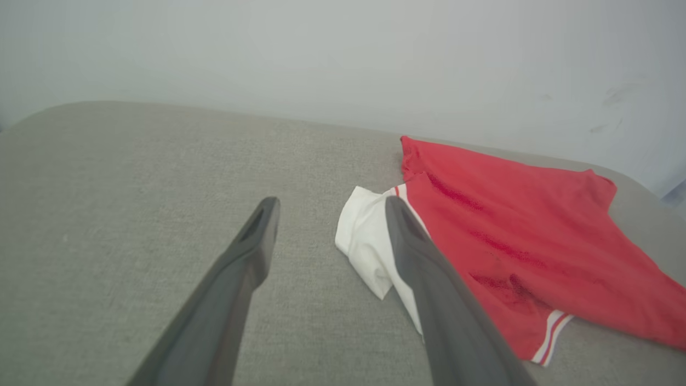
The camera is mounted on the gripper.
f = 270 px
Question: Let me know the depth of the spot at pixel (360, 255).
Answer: about 227 mm

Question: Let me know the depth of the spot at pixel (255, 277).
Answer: about 78 mm

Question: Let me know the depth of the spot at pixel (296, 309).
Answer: about 204 mm

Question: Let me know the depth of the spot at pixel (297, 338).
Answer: about 190 mm

